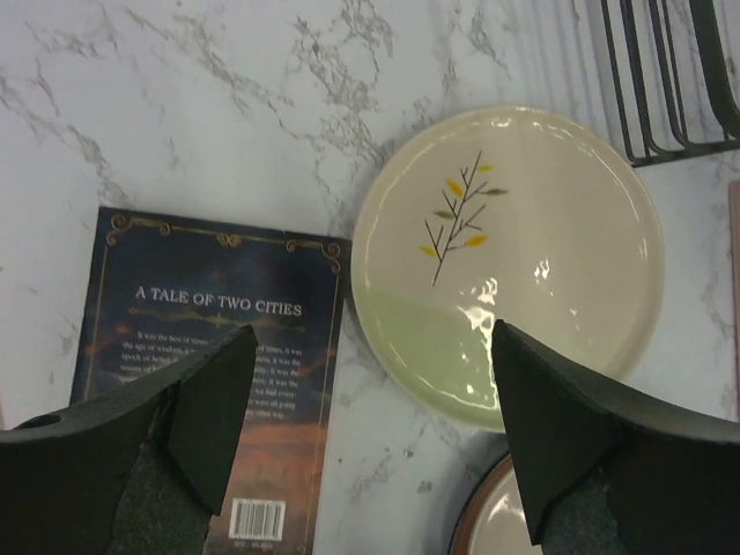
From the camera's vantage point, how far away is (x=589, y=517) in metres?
0.08

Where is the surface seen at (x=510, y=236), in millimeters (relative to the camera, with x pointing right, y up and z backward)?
(88, 28, -300)

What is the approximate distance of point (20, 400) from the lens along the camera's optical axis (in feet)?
0.89

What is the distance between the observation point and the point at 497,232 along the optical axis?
0.980ft

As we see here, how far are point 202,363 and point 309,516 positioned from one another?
7.99 inches

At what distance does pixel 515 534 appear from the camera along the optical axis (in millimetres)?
301

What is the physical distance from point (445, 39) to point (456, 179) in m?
0.10

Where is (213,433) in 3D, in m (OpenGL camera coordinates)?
(-0.040, -0.037, -0.110)

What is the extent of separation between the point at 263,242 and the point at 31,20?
0.658ft

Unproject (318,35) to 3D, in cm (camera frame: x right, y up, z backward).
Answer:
(-3.8, 16.0, -29.6)

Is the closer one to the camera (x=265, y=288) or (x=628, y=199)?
(x=265, y=288)

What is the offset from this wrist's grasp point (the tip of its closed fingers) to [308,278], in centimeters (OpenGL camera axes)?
(-3.9, 1.9, -12.1)

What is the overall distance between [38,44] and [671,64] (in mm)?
422

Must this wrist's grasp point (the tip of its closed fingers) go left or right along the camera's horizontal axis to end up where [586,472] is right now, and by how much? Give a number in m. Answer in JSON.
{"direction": "right", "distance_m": 0.040}

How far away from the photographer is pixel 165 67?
0.28 metres

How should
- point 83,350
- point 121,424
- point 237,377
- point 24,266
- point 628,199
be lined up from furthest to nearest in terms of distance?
point 628,199 > point 24,266 > point 83,350 > point 237,377 > point 121,424

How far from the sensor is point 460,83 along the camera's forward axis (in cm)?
30.5

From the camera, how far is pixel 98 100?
0.28m

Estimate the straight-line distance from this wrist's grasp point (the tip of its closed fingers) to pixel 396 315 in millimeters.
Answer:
141

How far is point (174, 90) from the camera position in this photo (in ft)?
0.94

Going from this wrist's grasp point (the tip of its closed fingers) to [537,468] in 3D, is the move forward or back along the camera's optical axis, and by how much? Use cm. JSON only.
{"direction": "back", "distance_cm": 4.2}

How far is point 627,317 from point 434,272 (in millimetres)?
137

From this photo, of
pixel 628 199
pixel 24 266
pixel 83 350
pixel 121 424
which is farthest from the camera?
pixel 628 199

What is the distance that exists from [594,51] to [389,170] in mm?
174

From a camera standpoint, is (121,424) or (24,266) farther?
(24,266)

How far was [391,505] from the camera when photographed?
29.4 cm

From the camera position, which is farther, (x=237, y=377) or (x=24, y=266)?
(x=24, y=266)
